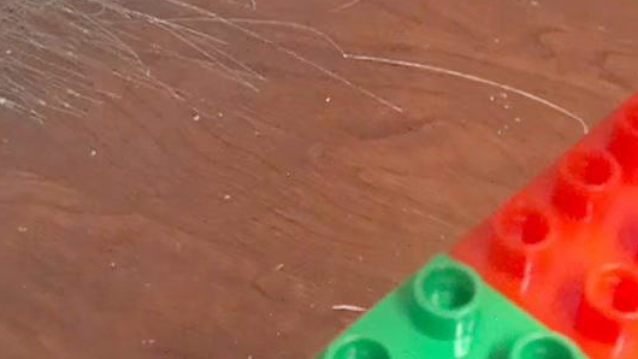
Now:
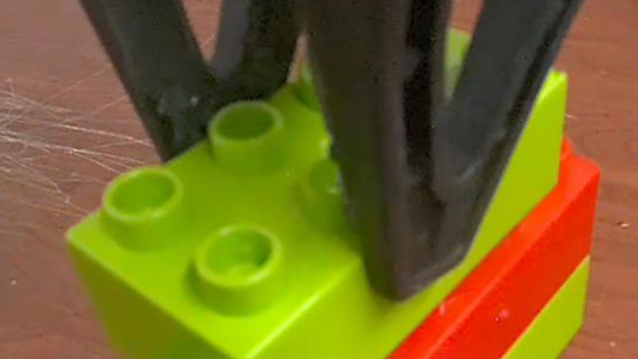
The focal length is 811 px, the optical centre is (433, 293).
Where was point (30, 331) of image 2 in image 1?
[111, 207]
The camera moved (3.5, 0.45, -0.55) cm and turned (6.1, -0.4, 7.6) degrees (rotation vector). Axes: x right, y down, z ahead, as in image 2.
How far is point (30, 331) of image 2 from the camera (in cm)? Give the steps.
Same point in image 1: (111, 207)
Lens distortion: small
Corrected for the turn = (111, 207) rotated by (-6.1, 0.4, -7.6) degrees = (116, 336)
Shift in x = 116 - 30 = 86 px
Pixels from centre = 116 - 433 = -317 px
Depth = (focal length * move right - pixels from centre * move ahead) / shift = (811 * 3.5 - (-317) * (-0.55)) / 86 = (2838.5 - 174.35) / 86 = 2664.15 / 86 = 31.0 cm
